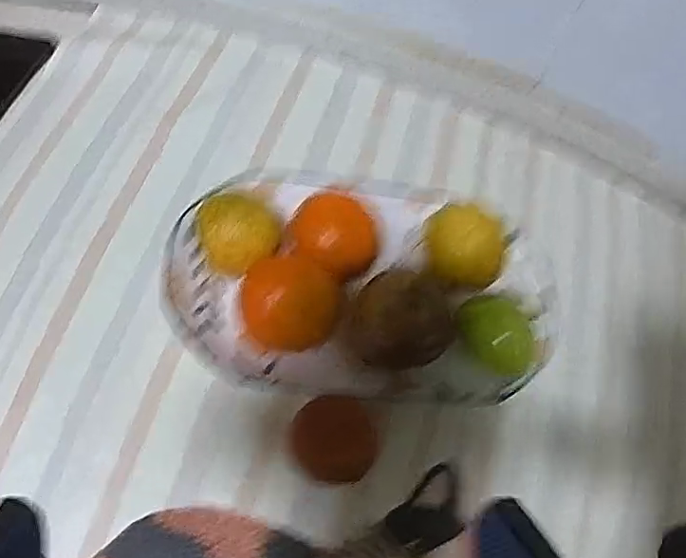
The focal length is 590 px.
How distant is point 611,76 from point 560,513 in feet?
1.196

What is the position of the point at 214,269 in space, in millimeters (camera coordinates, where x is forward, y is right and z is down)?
(362, -81, -7)

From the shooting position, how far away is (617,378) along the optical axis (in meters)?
0.435

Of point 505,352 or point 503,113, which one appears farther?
point 503,113

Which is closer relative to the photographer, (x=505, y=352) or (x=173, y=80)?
(x=505, y=352)

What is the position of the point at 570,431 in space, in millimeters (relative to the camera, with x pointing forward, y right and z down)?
(405, 174, 109)

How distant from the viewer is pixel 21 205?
0.392m

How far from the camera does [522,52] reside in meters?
0.471

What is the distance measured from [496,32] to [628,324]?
0.270 metres

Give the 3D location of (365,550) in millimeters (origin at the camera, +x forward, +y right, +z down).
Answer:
(337, 18, 168)

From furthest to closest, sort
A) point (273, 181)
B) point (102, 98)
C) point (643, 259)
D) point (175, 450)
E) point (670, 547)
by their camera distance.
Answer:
1. point (643, 259)
2. point (102, 98)
3. point (273, 181)
4. point (175, 450)
5. point (670, 547)

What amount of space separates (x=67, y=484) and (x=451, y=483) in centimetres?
24.9

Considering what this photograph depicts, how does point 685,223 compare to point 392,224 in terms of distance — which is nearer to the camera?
point 392,224

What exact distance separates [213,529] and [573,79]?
0.465 metres

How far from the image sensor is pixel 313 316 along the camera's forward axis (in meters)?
0.342

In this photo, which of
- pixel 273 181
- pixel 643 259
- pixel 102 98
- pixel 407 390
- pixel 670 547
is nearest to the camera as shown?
pixel 670 547

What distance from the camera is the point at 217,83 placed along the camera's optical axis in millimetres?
483

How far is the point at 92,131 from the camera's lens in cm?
43.5

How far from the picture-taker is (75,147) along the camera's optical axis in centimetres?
42.5

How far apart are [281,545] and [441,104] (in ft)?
1.318

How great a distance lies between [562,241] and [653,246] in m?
0.117

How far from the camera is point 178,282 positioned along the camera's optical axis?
1.202ft

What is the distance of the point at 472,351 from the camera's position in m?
0.366
